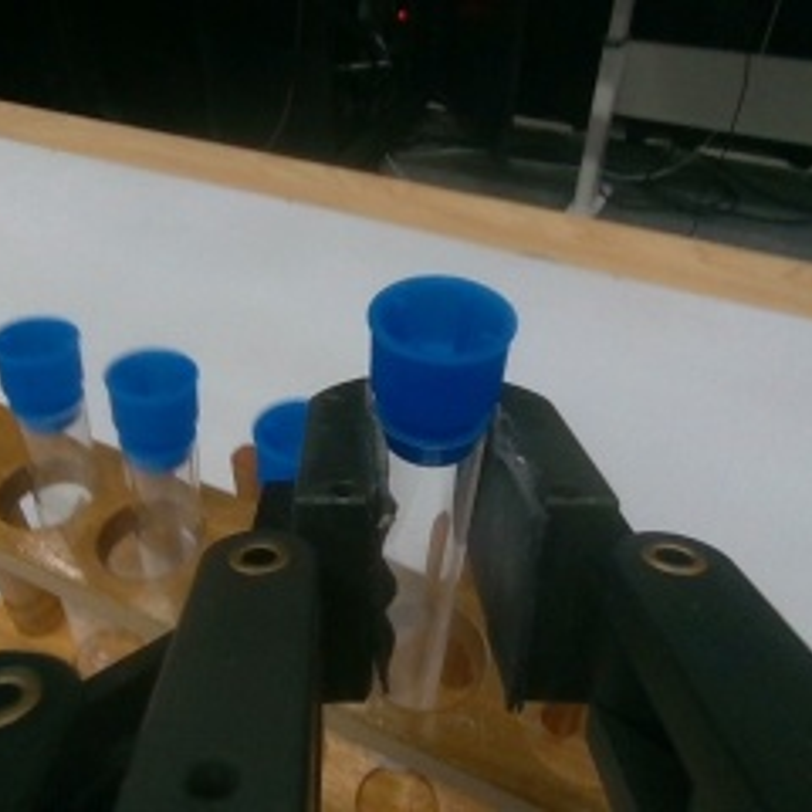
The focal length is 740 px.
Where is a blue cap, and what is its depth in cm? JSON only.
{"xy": [438, 316], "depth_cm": 8.0}
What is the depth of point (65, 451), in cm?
14.9
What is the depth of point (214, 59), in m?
1.523
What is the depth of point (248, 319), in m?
0.359
